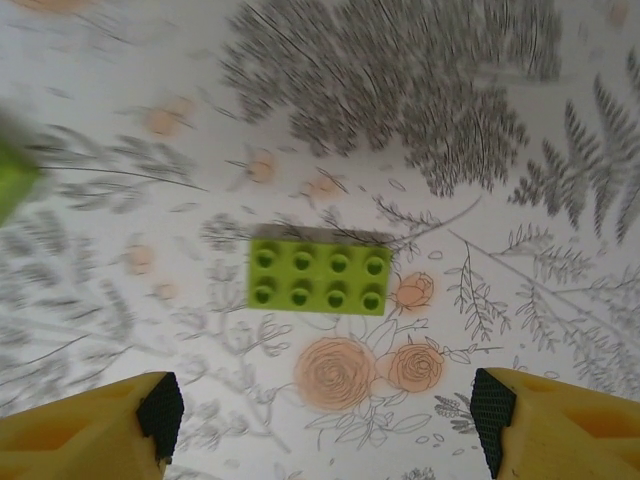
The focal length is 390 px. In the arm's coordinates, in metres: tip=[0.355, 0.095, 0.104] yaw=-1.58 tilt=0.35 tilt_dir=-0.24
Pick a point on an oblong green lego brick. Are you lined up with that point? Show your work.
Oblong green lego brick: pixel (320, 282)
Spot straight below the gripper: (310, 301)
Offset right in the picture ≈ 0.005 m
Offset up in the picture ≈ 0.008 m
Picture right, in the arm's axes = (cos(yaw), sin(yaw)) = (cos(-1.58), sin(-1.58)) = (-0.009, -1.000)
Picture up, in the arm's axes = (-sin(yaw), cos(yaw)) = (1.000, -0.009)
Move = offset right × picture right + offset up × picture up = 0.005 × (-0.009, -1.000) + 0.008 × (1.000, -0.009) = (0.008, -0.005) m
Goal = tip + move = (0.355, 0.095) + (0.008, -0.005) = (0.363, 0.090) m
Length of the move = √(0.008² + (-0.005)²) = 0.009 m
Lined up (within 0.02 m)? 0.009 < 0.02, so yes
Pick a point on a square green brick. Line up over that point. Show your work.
Square green brick: pixel (15, 175)
Spot straight below the gripper: (310, 301)
Offset right in the picture ≈ -0.117 m
Offset up in the picture ≈ 0.057 m
Picture right, in the arm's axes = (cos(yaw), sin(yaw)) = (cos(-1.58), sin(-1.58)) = (-0.009, -1.000)
Picture up, in the arm's axes = (-sin(yaw), cos(yaw)) = (1.000, -0.009)
Move = offset right × picture right + offset up × picture up = -0.117 × (-0.009, -1.000) + 0.057 × (1.000, -0.009) = (0.058, 0.116) m
Goal = tip + move = (0.355, 0.095) + (0.058, 0.116) = (0.413, 0.211) m
Length of the move = √(0.058² + 0.116²) = 0.130 m
Lined up to begin with (within 0.02 m)? 0.130 ≥ 0.02, so no
